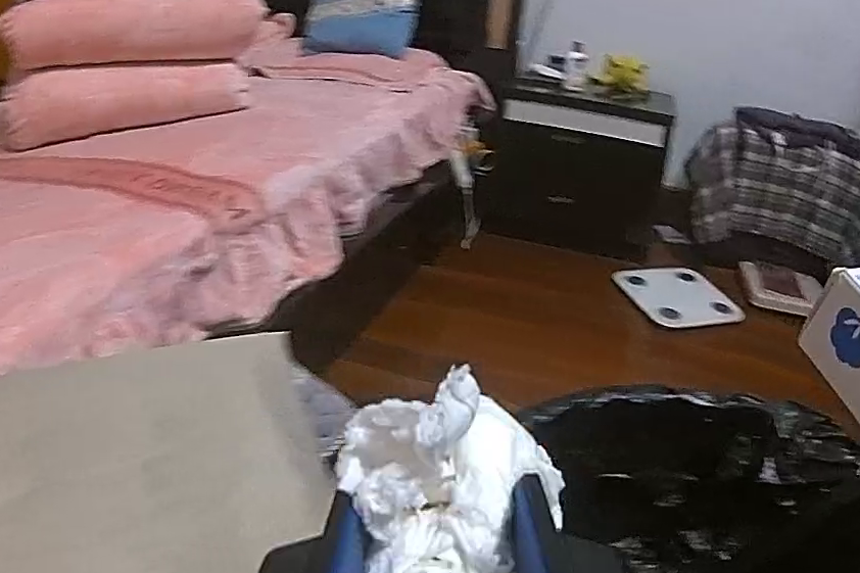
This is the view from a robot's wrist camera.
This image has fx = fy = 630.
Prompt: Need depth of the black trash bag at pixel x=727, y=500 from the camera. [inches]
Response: The black trash bag at pixel x=727, y=500 sits about 16 in away.

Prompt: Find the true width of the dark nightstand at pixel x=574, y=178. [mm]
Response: Something like 491 mm.

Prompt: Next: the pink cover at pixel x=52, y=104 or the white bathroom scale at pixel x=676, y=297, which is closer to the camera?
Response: The pink cover is closer to the camera.

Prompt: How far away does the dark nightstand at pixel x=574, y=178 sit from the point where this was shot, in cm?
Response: 174 cm from the camera.

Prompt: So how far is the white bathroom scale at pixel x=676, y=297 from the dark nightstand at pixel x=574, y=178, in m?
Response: My estimate is 0.45 m.

